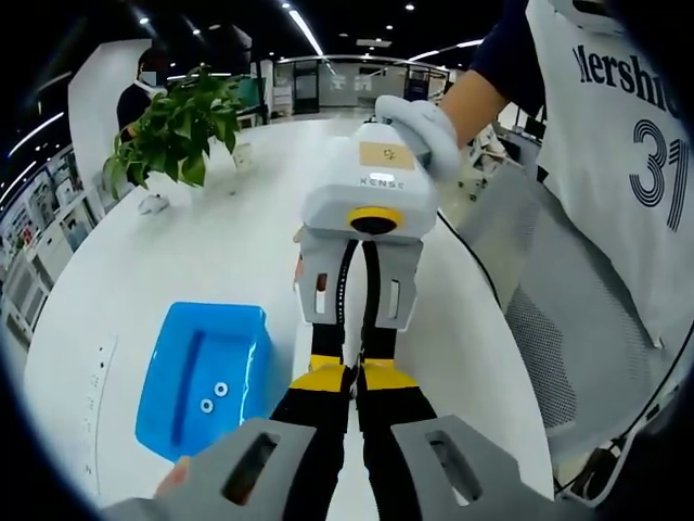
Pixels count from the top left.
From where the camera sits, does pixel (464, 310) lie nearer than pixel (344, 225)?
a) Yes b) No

b

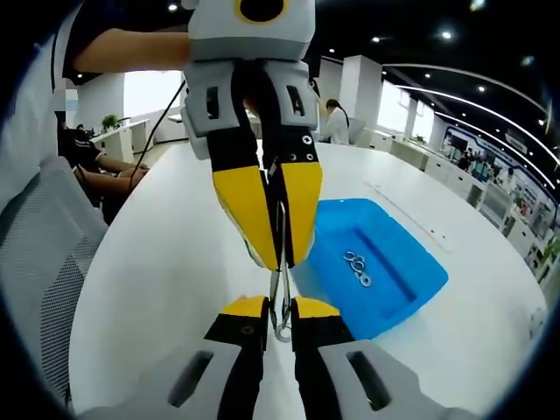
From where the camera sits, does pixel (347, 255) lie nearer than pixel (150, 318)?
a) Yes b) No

b

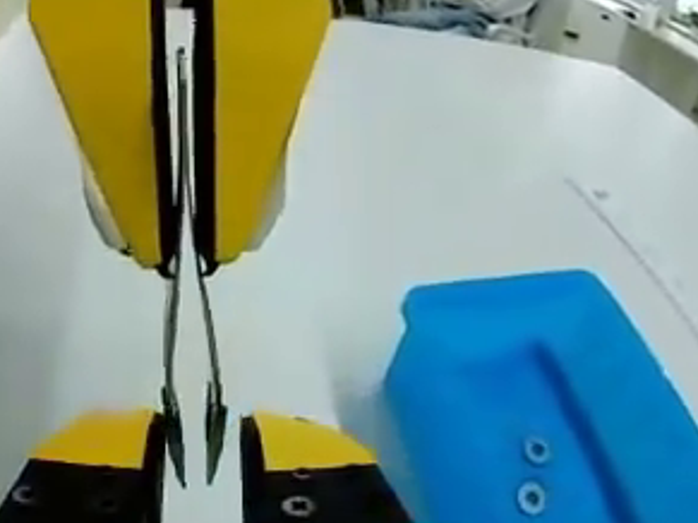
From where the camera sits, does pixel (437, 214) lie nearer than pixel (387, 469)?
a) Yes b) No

b

